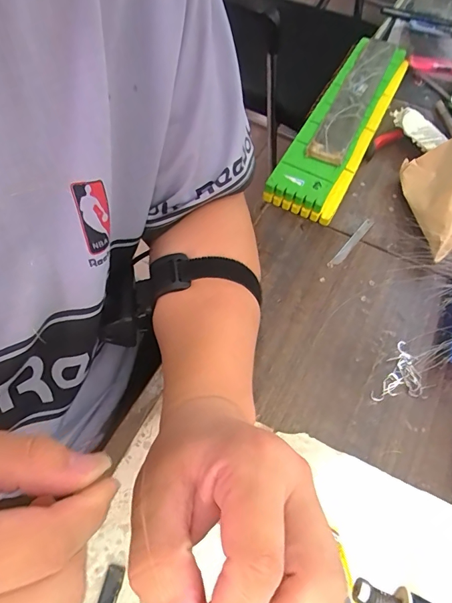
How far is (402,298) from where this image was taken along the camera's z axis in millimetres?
393

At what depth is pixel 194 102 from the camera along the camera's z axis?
0.278m

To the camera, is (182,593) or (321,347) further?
(321,347)

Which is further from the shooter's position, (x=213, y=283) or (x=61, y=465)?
(x=213, y=283)

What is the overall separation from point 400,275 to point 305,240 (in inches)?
3.97

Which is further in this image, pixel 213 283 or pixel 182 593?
pixel 213 283

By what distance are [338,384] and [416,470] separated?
87mm

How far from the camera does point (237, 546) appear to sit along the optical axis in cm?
14.6

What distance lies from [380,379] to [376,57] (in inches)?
18.68

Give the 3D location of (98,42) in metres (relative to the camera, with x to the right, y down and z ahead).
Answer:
(-0.067, -0.136, 0.210)

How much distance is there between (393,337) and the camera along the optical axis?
0.375m

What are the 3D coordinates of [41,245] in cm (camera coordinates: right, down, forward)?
(-11.9, -3.6, 25.6)

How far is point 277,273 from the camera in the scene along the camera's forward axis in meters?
0.397

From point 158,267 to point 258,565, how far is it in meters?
0.226

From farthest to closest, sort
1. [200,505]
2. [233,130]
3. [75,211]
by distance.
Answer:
[233,130] → [75,211] → [200,505]

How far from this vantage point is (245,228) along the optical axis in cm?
35.8

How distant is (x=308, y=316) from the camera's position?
37.5 cm

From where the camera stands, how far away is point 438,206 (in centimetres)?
39.7

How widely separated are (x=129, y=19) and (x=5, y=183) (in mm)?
115

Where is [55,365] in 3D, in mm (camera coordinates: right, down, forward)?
(-132, 49, 309)

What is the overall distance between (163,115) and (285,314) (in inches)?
7.86

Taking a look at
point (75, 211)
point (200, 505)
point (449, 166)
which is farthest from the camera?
point (449, 166)

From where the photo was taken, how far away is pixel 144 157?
285 millimetres
